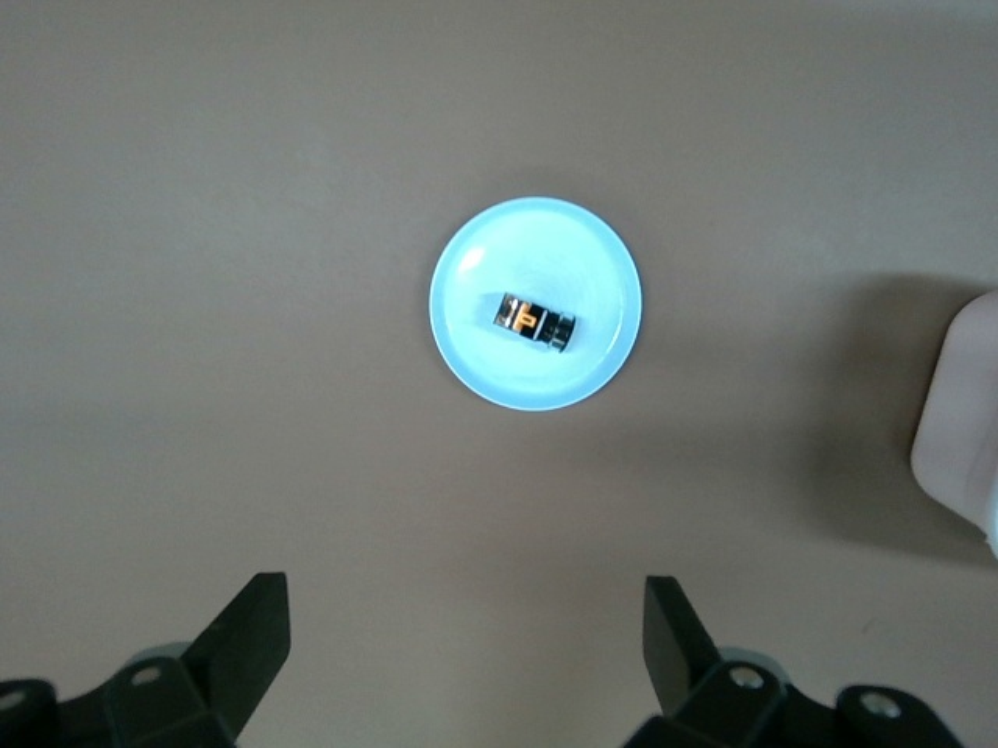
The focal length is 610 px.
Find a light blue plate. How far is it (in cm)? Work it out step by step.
Position in the image: (541, 250)
Edges: (535, 198), (535, 410)
Size in pixels = 410 - 198 = 212 px
Real size: about 18.6 cm
Depth = focal length * real size / size in pixels = 610 * 18.6 / 212 = 53.5 cm
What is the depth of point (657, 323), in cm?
54.7
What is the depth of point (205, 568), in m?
0.599
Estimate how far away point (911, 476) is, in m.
0.562
